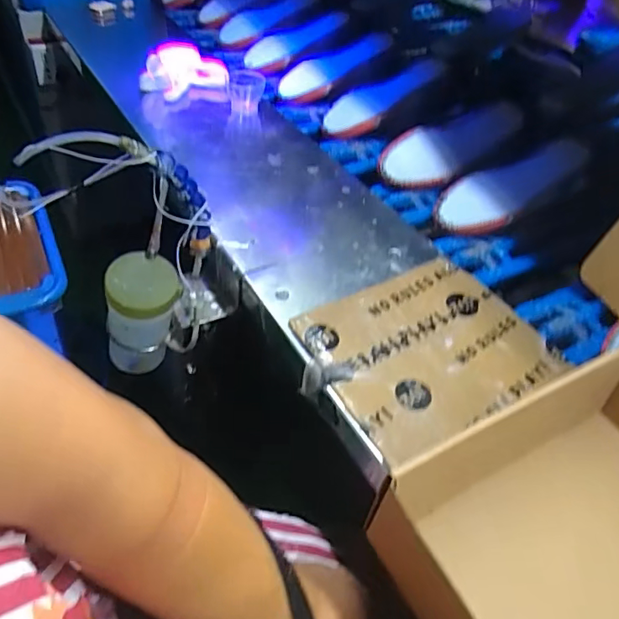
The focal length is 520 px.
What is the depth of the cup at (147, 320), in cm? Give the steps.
Opposite edges: (141, 250), (141, 374)
True span ≈ 13.9 cm
Span in the image = 374 - 250 = 124 px
Depth = focal length · true span / span in the image = 520 · 13.9 / 124 = 58.3 cm
